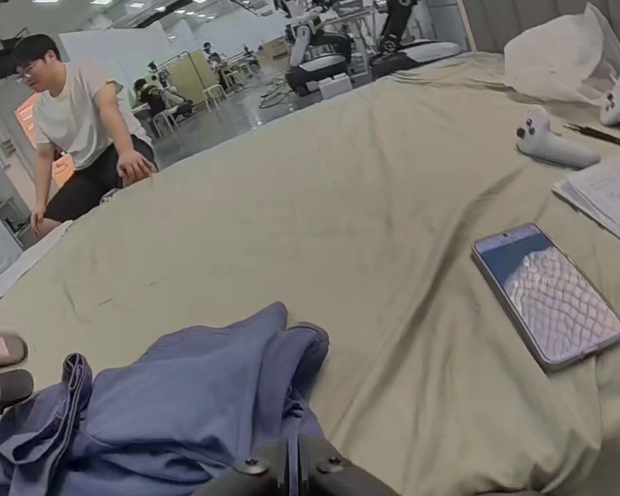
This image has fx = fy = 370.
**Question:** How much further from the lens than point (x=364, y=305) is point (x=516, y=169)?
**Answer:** Roughly 85 millimetres

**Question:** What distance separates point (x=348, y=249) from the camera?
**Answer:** Roughly 401 millimetres

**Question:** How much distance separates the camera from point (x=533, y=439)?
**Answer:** Roughly 172 millimetres

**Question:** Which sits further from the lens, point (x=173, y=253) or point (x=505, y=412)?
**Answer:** Point (x=173, y=253)

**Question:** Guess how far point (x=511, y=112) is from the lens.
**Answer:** Roughly 547 millimetres

